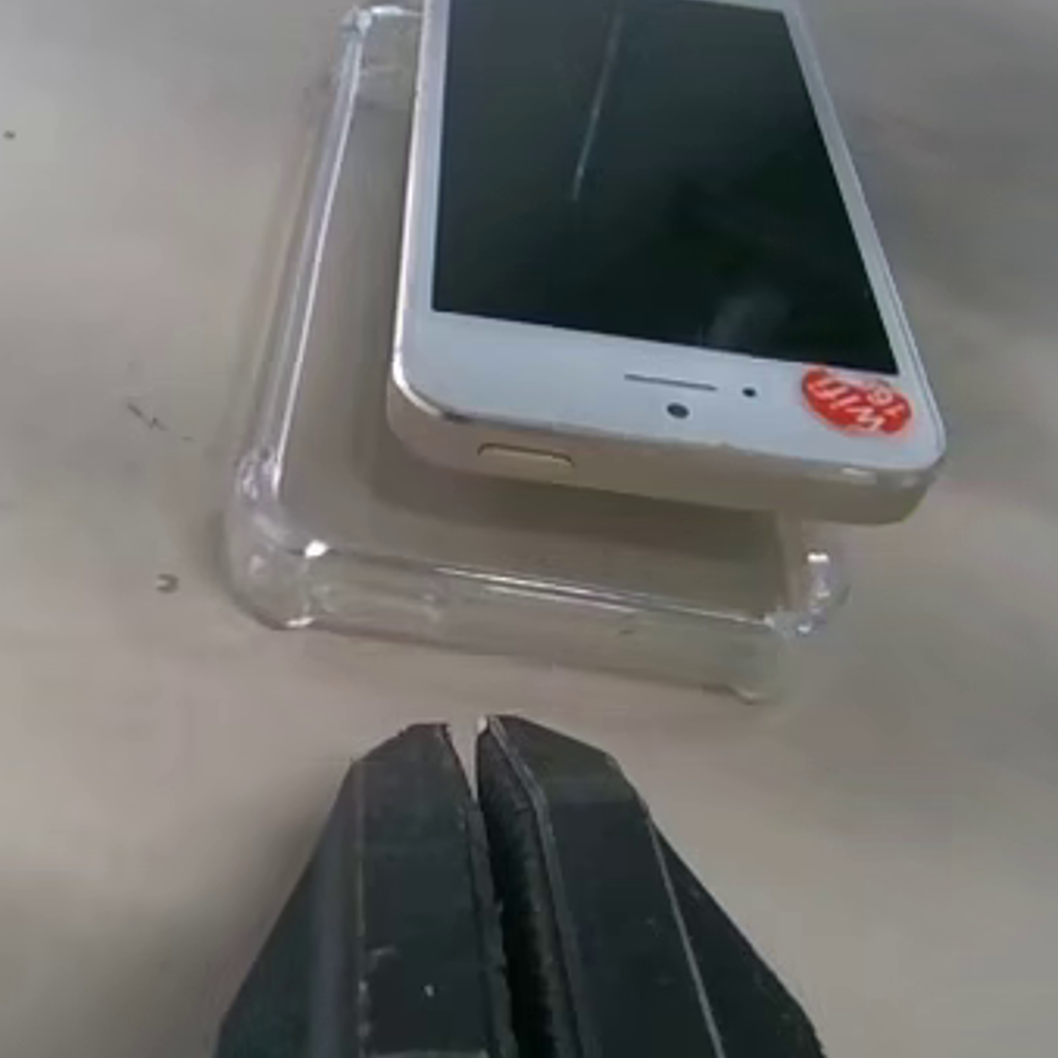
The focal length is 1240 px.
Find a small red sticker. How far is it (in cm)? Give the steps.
Position in the image: (853, 401)
Endpoints: (802, 392), (908, 419)
Apparent size = sqrt((908 - 802)^2 + (419 - 392)^2) = 109 px
Actual size ≈ 1.0 cm
Depth = focal length * actual size / apparent size = 1240 * 1.0 / 109 = 11.4 cm
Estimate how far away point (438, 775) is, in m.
0.09
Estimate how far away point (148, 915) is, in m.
0.10
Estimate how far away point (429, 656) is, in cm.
11.4
